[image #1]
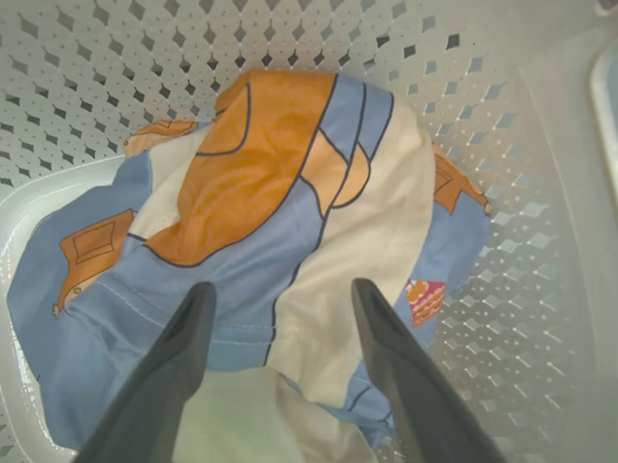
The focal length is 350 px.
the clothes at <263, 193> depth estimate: 0.124 meters
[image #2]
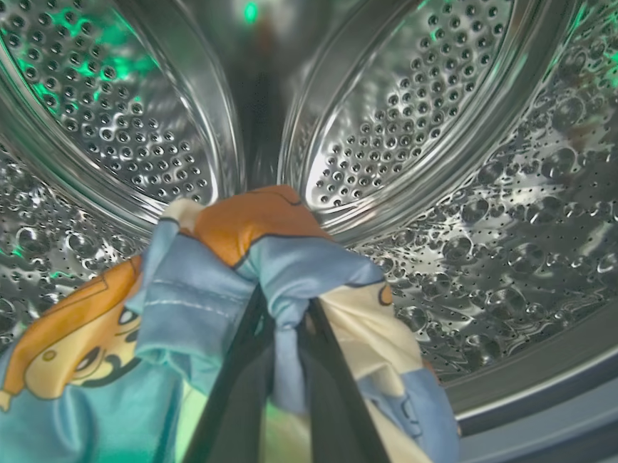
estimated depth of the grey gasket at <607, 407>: 0.132 meters
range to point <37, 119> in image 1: 0.143 meters
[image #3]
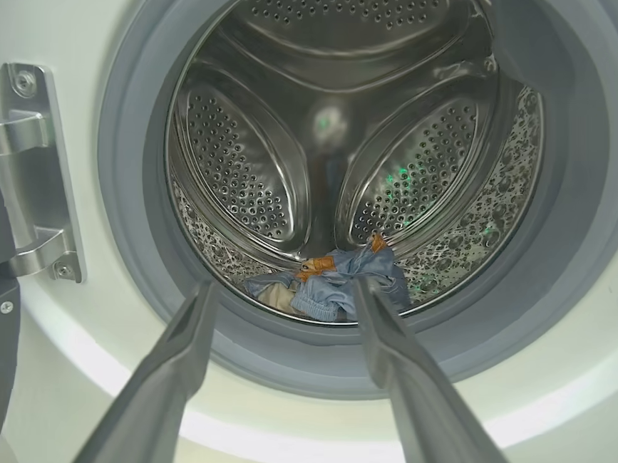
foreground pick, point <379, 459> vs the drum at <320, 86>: Point <379, 459>
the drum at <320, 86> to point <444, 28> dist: 0.172 meters
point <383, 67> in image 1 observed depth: 0.161 meters
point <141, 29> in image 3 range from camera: 0.163 meters
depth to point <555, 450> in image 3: 0.309 meters
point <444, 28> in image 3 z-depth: 0.477 meters
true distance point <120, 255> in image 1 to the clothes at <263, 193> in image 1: 0.057 meters
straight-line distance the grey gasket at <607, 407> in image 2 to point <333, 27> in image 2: 0.286 meters
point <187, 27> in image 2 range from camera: 0.273 meters
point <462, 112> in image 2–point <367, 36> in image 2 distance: 0.133 meters
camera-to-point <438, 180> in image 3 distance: 0.583 meters
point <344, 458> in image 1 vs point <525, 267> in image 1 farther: Point <525, 267> in image 1
